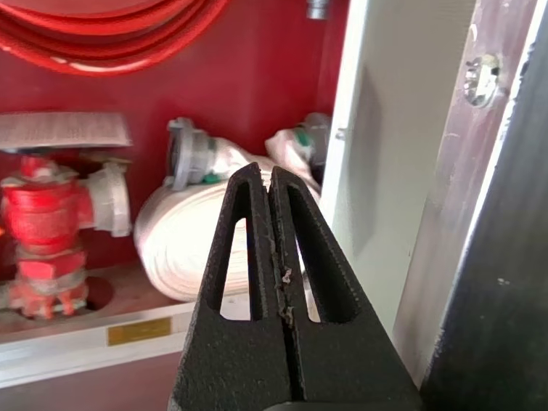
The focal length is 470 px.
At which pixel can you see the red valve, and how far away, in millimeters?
[44,217], 583 millimeters

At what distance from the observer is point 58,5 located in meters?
0.46

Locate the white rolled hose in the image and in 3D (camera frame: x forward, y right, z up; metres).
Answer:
(178, 236), at (0.673, -0.139, -0.044)

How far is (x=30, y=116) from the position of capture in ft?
1.97

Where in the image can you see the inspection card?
[41, 131]

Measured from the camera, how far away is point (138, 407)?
2.414 ft

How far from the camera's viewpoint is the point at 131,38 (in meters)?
0.56

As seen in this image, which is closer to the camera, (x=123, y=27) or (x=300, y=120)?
(x=123, y=27)

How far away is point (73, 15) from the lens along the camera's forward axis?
47.6 centimetres

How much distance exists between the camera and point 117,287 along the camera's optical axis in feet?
2.41

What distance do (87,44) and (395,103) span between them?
0.38 meters

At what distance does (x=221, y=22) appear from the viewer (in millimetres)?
678

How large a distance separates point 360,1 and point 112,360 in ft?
1.97

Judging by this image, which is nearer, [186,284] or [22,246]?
[22,246]

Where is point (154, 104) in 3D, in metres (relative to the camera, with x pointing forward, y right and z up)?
(0.694, -0.180, 0.153)

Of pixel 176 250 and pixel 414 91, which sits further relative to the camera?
pixel 176 250

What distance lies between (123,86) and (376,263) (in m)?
0.44

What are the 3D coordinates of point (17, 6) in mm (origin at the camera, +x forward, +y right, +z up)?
(454, -264, 205)

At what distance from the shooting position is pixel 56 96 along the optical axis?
0.63 meters

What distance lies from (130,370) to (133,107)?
15.64 inches
